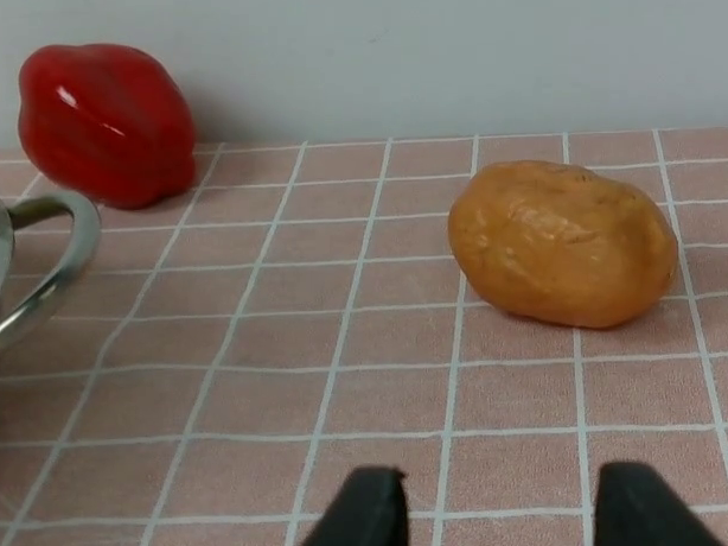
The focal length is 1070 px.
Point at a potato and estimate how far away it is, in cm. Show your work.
Location: (562, 240)
Edges: (447, 228), (678, 260)
Span in the image = √((678 - 447)² + (260 - 228)²) = 233 px
Physical span ≈ 9.0 cm
Distance = focal length × physical span / span in the image = 1070 × 9.0 / 233 = 41.3 cm
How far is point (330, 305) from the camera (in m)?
0.450
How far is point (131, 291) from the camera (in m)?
0.470
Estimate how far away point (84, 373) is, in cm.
41.9
